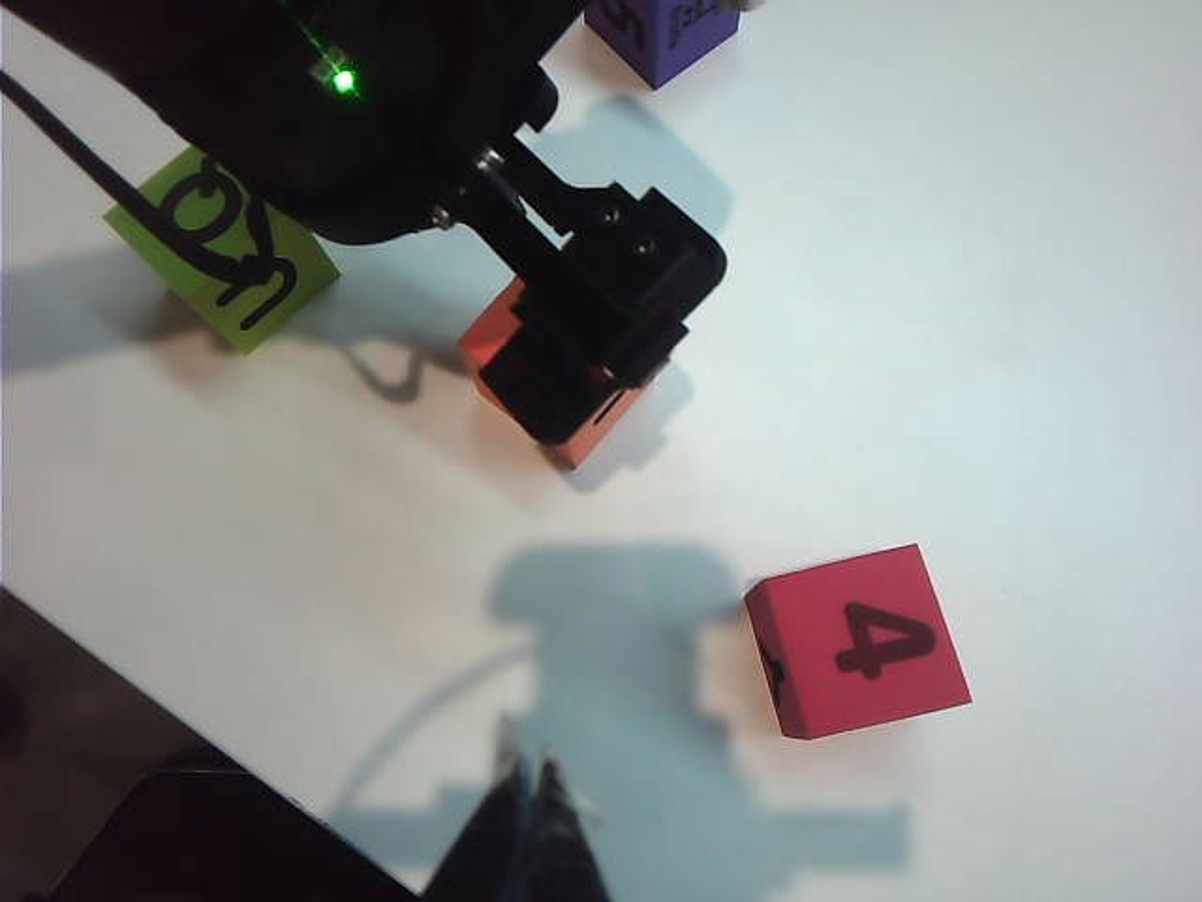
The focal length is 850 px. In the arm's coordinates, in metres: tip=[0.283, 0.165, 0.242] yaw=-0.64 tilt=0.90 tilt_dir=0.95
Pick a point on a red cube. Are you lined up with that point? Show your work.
Red cube: pixel (857, 653)
Going straight down, the gripper lands at: (601, 764)
Offset right in the image ≈ 0.079 m
Offset up in the image ≈ 0.034 m
Image right, in the arm's axes = (cos(yaw), sin(yaw)) = (cos(-0.64), sin(-0.64)) = (0.802, -0.597)
Image up, in the arm's axes = (-sin(yaw), cos(yaw)) = (0.597, 0.802)
Move = offset right × image right + offset up × image up = 0.079 × (0.802, -0.597) + 0.034 × (0.597, 0.802) = (0.084, -0.020) m
New position = tip + move = (0.283, 0.165) + (0.084, -0.020) = (0.367, 0.145) m
Length of the move = √(0.084² + (-0.020)²) = 0.086 m
Lined up (within 0.02 m)? 0.086 ≥ 0.02, so no
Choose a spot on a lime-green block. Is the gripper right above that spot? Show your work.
Lime-green block: pixel (198, 196)
Going straight down, the gripper lands at: (601, 764)
Offset right in the image ≈ -0.151 m
Offset up in the image ≈ 0.192 m
Image right, in the arm's axes = (cos(yaw), sin(yaw)) = (cos(-0.64), sin(-0.64)) = (0.802, -0.597)
Image up, in the arm's axes = (-sin(yaw), cos(yaw)) = (0.597, 0.802)
Move = offset right × image right + offset up × image up = -0.151 × (0.802, -0.597) + 0.192 × (0.597, 0.802) = (-0.006, 0.244) m
New position = tip + move = (0.283, 0.165) + (-0.006, 0.244) = (0.277, 0.409) m
Length of the move = √((-0.006)² + 0.244²) = 0.244 m
Lined up (within 0.02 m)? 0.244 ≥ 0.02, so no
